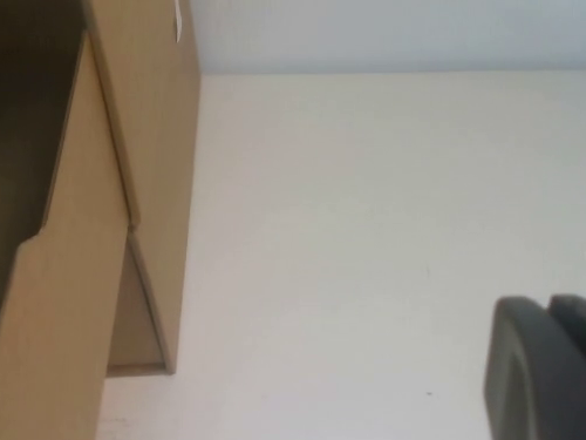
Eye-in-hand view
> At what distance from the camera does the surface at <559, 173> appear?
61cm.
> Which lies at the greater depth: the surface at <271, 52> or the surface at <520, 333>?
The surface at <271, 52>.
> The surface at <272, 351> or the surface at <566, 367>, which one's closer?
The surface at <566, 367>.
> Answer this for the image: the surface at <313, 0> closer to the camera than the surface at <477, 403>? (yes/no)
No.
